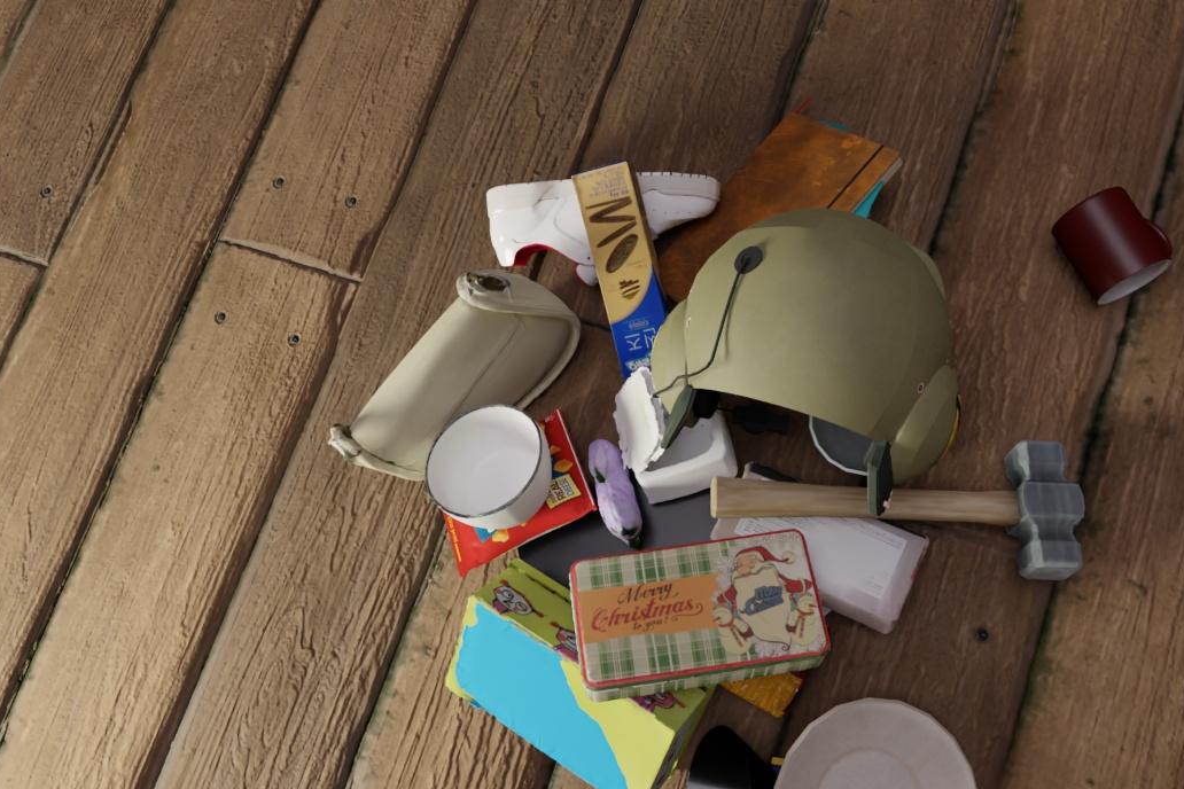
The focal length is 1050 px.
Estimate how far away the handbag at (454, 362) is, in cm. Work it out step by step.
Opposite edges: (543, 285), (383, 473)
Actual size ≈ 23.6 cm
Size in the image = √((543 − 383)² + (473 − 285)²) = 247 px
Distance from the camera = focal length × actual size / size in the image = 1050 × 23.6 / 247 = 100.3 cm
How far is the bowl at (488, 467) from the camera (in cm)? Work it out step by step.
Opposite edges: (425, 470), (552, 469)
Actual size ≈ 11.7 cm
Size in the image = √((552 − 425)² + (470 − 469)²) = 127 px
Distance from the camera = focal length × actual size / size in the image = 1050 × 11.7 / 127 = 96.7 cm
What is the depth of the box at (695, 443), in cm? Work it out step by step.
Opposite edges: (642, 367), (680, 498)
Actual size ≈ 12.6 cm
Size in the image = √((680 − 642)² + (498 − 367)²) = 136 px
Distance from the camera = focal length × actual size / size in the image = 1050 × 12.6 / 136 = 97.3 cm
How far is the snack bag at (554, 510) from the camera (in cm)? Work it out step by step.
Opposite edges: (444, 524), (578, 459)
Actual size ≈ 14.4 cm
Size in the image = √((578 − 444)² + (524 − 459)²) = 149 px
Distance from the camera = focal length × actual size / size in the image = 1050 × 14.4 / 149 = 101.5 cm
